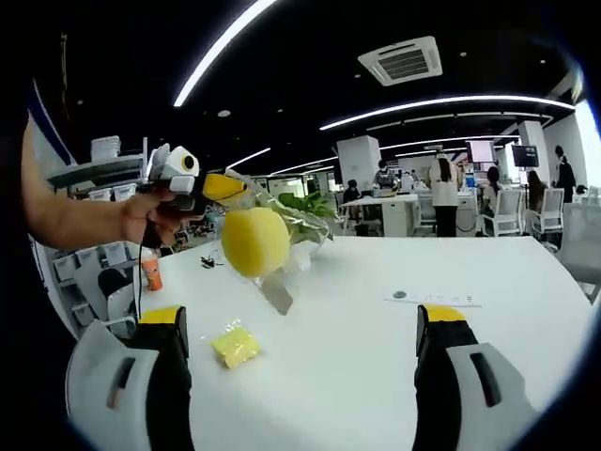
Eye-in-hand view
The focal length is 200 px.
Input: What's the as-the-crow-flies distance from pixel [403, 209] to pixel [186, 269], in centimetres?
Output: Roughly 294.3 centimetres in a straight line.
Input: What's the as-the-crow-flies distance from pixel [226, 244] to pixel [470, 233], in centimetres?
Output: Roughly 318.0 centimetres in a straight line.
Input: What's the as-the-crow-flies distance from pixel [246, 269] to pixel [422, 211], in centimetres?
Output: Roughly 325.5 centimetres in a straight line.
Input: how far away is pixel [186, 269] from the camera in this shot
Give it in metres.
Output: Its depth is about 1.004 metres.
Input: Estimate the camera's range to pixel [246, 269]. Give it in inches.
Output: Approximately 7.7 inches.
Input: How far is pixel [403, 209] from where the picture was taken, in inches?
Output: Roughly 110.8 inches.
